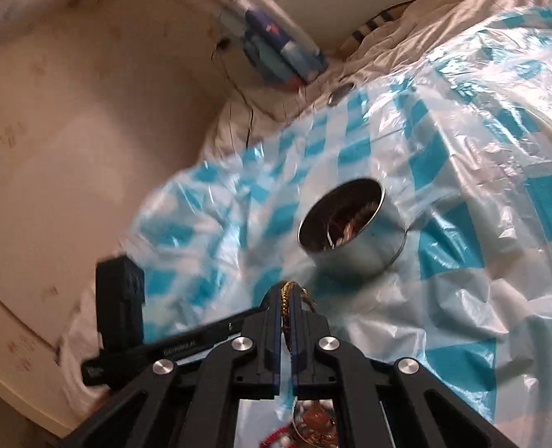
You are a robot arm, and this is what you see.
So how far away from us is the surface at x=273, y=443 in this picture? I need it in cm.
13.7 cm from the camera.
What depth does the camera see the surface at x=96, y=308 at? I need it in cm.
The surface at x=96, y=308 sits about 15.8 cm away.
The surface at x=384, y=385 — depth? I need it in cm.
The depth is 6.1 cm.
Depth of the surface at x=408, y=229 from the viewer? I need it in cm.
Roughly 20.9 cm.
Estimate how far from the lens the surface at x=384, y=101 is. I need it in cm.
41.6 cm, roughly.
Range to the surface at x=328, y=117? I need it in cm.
Depth: 55.9 cm.
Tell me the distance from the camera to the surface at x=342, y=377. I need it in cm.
I'd estimate 6.0 cm.
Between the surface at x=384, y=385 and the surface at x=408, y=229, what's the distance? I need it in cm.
My estimate is 17.8 cm.
